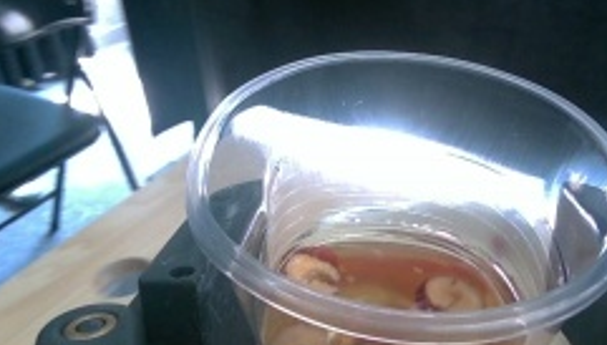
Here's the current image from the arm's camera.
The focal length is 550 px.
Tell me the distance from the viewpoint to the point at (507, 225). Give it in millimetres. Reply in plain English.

The point at (507, 225) sits about 124 millimetres away.

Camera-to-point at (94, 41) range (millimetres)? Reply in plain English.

2565 millimetres, roughly.

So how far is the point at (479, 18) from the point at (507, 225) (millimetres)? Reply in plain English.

That's roughly 1238 millimetres.

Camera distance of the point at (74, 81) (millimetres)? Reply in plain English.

Close to 1168 millimetres.

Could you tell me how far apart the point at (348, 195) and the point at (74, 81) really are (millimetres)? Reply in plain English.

That's roughly 1146 millimetres.

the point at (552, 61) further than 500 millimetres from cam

Yes

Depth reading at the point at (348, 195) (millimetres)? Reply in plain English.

Approximately 139 millimetres.

